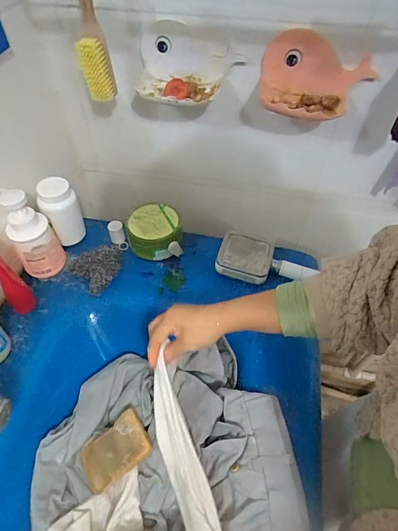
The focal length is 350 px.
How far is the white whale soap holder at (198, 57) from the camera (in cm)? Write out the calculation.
Endpoints: (141, 60), (247, 60)
True size ≈ 15.9 cm
Size in the image = 247 - 141 = 106 px
Depth = focal length · true size / size in the image = 350 · 15.9 / 106 = 52.5 cm
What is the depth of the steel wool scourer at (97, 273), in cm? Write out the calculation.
Endpoints: (115, 245), (81, 281)
True size ≈ 8.8 cm
Size in the image = √((115 - 81)² + (281 - 245)²) = 50 px
Depth = focal length · true size / size in the image = 350 · 8.8 / 50 = 61.6 cm
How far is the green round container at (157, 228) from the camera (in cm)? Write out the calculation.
Endpoints: (154, 203), (154, 261)
True size ≈ 10.9 cm
Size in the image = 261 - 203 = 58 px
Depth = focal length · true size / size in the image = 350 · 10.9 / 58 = 65.8 cm
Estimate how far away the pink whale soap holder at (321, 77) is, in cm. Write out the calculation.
Endpoints: (260, 74), (377, 74)
True size ≈ 16.8 cm
Size in the image = 377 - 260 = 117 px
Depth = focal length · true size / size in the image = 350 · 16.8 / 117 = 50.3 cm
